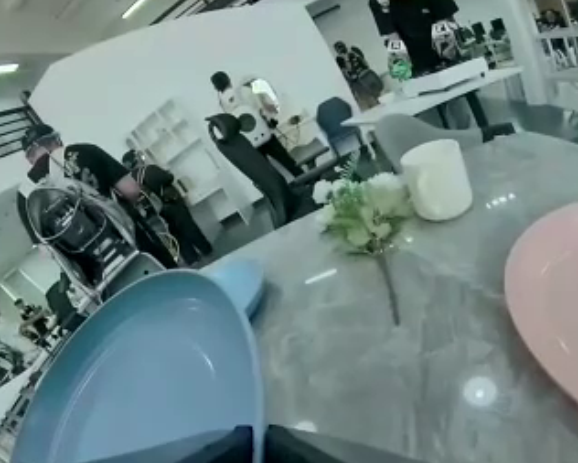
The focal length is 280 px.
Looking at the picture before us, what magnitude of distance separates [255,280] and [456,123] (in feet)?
5.195

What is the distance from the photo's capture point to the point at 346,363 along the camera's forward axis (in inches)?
10.11

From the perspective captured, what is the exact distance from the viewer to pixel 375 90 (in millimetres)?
4634

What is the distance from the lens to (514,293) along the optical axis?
19.1cm

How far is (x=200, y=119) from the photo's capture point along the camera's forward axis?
3464 millimetres

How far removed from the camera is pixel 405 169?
0.382 metres

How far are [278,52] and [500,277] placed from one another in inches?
147.52

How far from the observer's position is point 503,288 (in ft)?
0.777

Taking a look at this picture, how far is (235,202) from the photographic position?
11.716 ft

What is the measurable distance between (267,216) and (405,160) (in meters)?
3.026

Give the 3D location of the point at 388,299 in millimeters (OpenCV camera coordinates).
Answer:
(117, 75, 306)

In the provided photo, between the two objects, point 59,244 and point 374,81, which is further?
point 374,81

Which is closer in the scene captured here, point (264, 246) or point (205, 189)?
point (264, 246)

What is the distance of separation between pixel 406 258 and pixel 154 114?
393.8 cm

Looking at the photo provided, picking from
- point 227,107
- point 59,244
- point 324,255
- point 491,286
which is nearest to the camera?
point 491,286

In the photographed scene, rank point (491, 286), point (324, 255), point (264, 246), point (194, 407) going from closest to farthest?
point (194, 407) → point (491, 286) → point (324, 255) → point (264, 246)

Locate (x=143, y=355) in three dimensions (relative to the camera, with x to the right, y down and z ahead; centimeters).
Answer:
(-10.1, 8.3, 16.0)

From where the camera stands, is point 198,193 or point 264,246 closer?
point 264,246

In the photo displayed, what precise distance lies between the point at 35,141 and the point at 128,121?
2.885 m

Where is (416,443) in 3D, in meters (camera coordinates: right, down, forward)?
(0.101, 0.152, 0.158)

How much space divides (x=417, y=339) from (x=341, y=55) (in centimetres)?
554.7

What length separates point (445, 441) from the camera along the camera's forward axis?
0.149 meters

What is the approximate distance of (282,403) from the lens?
24.7 centimetres
